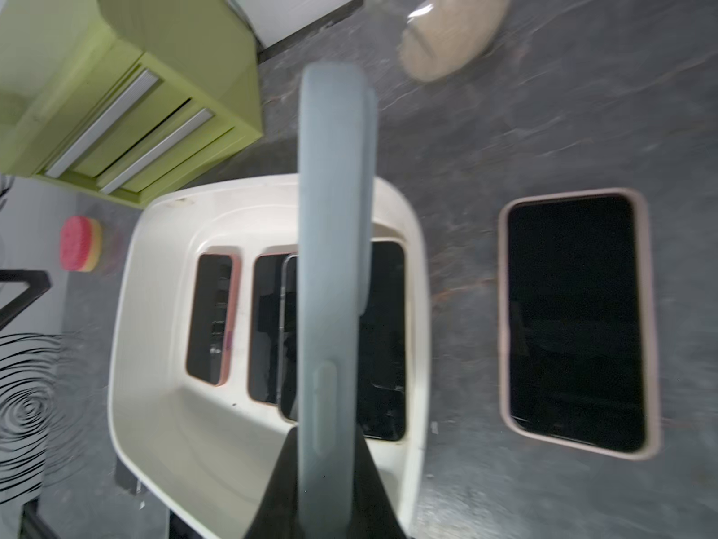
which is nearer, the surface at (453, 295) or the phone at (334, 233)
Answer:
The phone at (334, 233) is the nearer one.
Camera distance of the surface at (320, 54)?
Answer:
Depth: 34.4 cm.
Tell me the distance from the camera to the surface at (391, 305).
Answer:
About 24.5 cm from the camera.
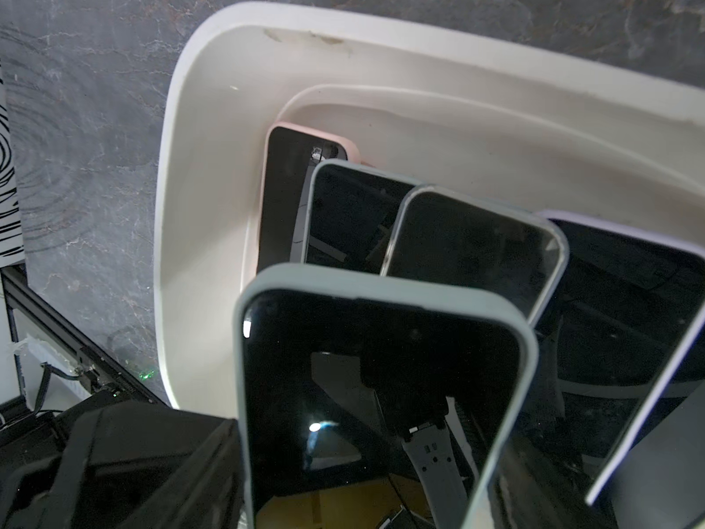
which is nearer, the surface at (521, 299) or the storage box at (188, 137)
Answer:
The surface at (521, 299) is the nearer one.
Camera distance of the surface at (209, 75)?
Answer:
Depth: 16.1 cm.
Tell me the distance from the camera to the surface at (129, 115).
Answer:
About 29.8 cm from the camera.
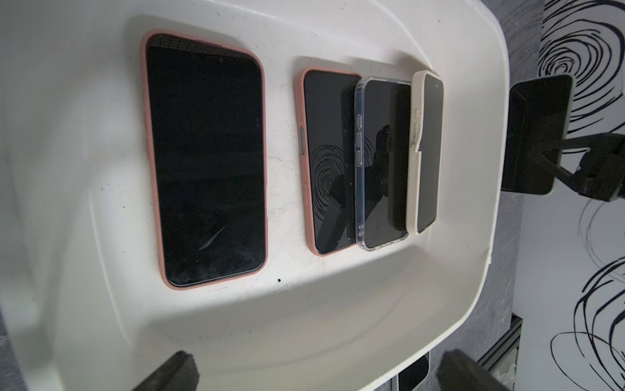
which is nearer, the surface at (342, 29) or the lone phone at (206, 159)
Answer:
The lone phone at (206, 159) is the nearer one.
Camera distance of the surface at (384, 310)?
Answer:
Depth: 26.6 cm.
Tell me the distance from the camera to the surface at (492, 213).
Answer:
About 28.0 cm from the camera.
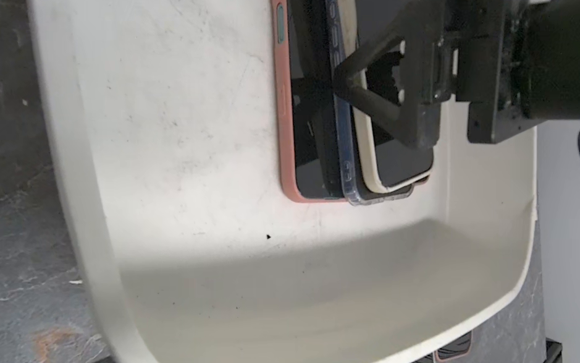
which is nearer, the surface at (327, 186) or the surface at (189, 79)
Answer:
The surface at (189, 79) is the nearer one.
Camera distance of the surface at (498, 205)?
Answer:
Depth: 35.5 cm.
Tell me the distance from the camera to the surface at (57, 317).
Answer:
About 16.5 cm from the camera.
